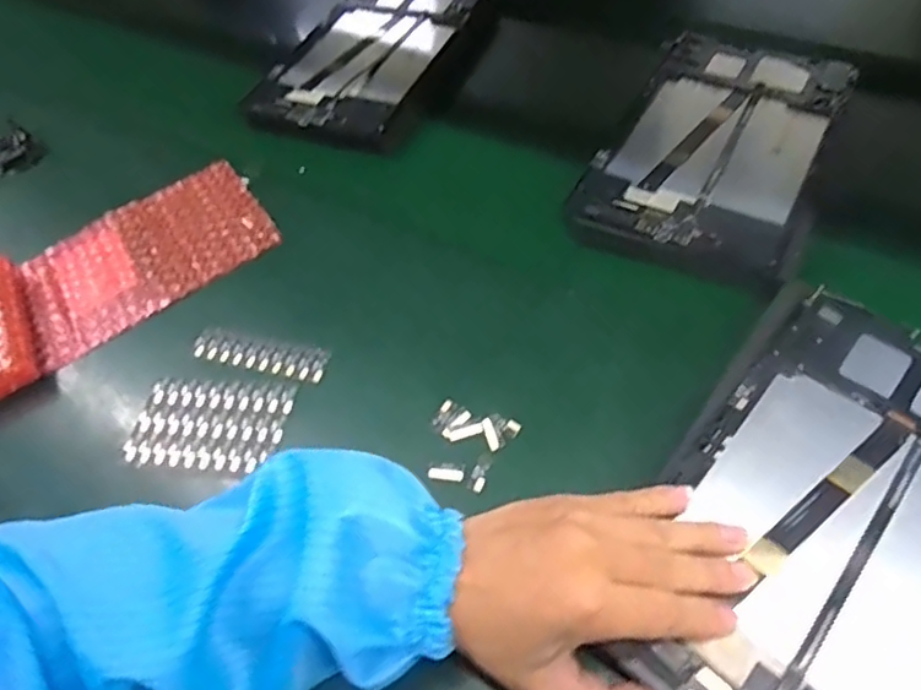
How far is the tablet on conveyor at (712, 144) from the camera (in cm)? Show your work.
Edge pixels: (747, 48), (663, 261)
Physical size: about 17.6 cm
Size in the image = sqrt((747 - 663)^2 + (261 - 48)^2) = 229 px
Focal length: about 690 px
Depth = focal length * physical size / size in the image = 690 * 17.6 / 229 = 53.0 cm
